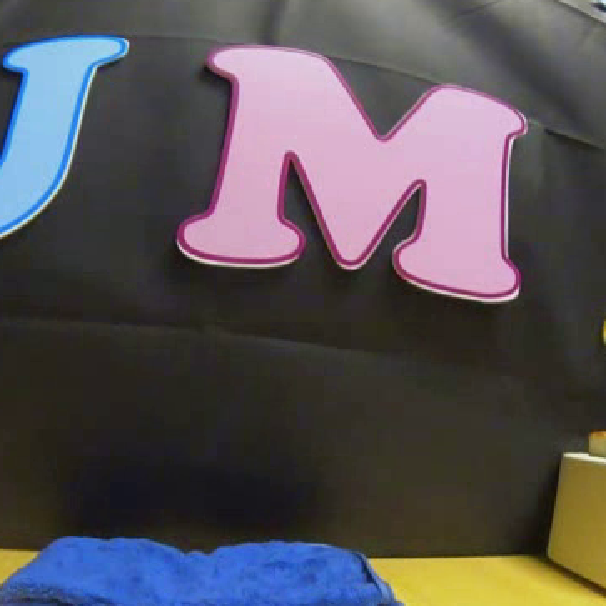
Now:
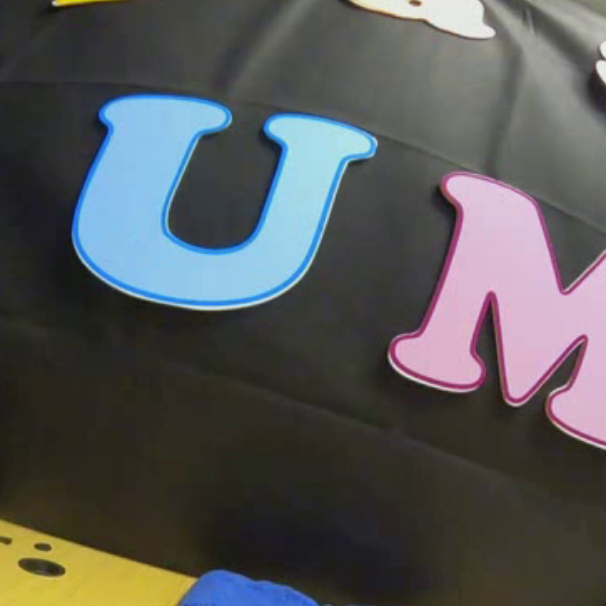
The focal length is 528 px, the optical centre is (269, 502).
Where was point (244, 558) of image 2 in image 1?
[100, 517]
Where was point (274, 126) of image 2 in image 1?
[14, 57]
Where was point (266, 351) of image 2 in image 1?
[42, 278]
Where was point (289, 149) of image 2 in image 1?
[30, 73]
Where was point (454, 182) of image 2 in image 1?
[224, 56]
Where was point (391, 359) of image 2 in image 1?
[183, 248]
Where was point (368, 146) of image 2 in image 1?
[119, 47]
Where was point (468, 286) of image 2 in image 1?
[259, 151]
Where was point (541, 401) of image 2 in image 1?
[385, 259]
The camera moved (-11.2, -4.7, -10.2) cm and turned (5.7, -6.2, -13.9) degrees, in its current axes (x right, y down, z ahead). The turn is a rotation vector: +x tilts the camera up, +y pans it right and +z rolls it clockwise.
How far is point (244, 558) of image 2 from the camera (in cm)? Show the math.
Same point in image 1: (100, 517)
Lens distortion: too large to triangulate
Estimated depth: about 66.1 cm
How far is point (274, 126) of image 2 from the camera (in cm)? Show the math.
Same point in image 1: (14, 57)
Lens distortion: too large to triangulate
Estimated depth: about 50.5 cm
